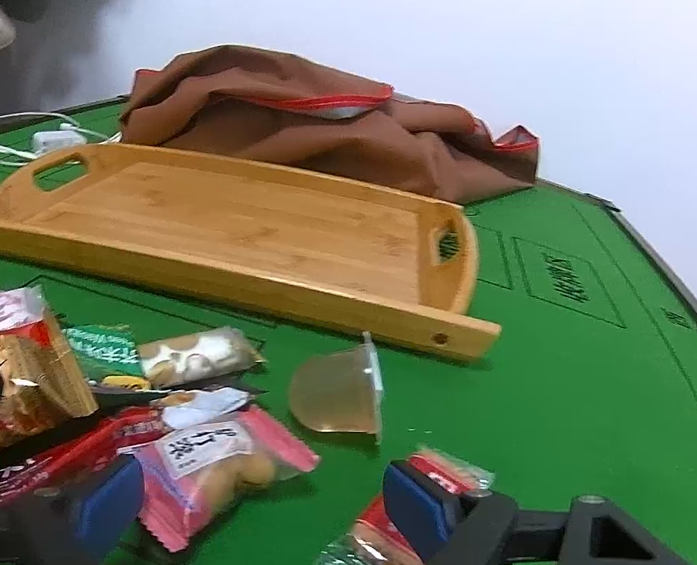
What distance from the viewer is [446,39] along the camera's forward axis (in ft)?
2.856

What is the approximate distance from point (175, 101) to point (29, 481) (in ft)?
1.481

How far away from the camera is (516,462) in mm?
232

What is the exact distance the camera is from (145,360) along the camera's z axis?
0.221 meters

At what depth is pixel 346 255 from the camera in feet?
1.250

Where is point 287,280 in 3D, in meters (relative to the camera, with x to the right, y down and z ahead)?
(-0.033, -0.001, 0.286)

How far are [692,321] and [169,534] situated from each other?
1.828 feet

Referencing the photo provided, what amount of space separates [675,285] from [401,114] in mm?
395

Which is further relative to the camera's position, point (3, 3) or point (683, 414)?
point (3, 3)

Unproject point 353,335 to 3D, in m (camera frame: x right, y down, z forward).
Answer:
(0.003, 0.030, 0.301)

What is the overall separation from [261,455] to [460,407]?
0.128 metres

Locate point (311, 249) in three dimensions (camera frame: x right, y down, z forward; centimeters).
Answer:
(-2.7, -2.4, 37.9)

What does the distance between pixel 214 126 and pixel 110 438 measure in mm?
418

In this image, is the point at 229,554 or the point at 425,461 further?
the point at 425,461

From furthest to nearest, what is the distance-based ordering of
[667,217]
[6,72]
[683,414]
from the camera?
[6,72] → [667,217] → [683,414]

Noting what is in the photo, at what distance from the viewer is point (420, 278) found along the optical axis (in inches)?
14.53

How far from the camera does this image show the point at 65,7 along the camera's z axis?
3.137ft

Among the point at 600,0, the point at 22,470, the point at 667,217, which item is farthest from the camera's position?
the point at 667,217

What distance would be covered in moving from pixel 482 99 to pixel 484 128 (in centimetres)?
21.1

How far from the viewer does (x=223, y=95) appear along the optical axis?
1.628ft

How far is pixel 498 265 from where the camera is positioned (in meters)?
0.467

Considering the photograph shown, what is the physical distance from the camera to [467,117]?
648 mm
